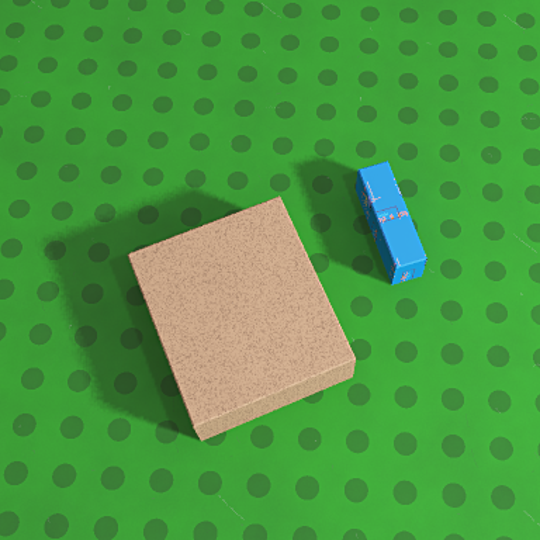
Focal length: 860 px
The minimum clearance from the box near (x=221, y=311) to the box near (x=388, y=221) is 4.5 centimetres.
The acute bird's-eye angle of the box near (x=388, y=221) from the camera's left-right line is 73°.
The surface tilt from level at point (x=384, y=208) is 0°.
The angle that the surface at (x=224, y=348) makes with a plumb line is 90°.
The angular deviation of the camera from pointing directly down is 22°.
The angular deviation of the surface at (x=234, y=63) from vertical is 90°.
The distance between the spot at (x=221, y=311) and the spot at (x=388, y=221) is 11.3 centimetres.
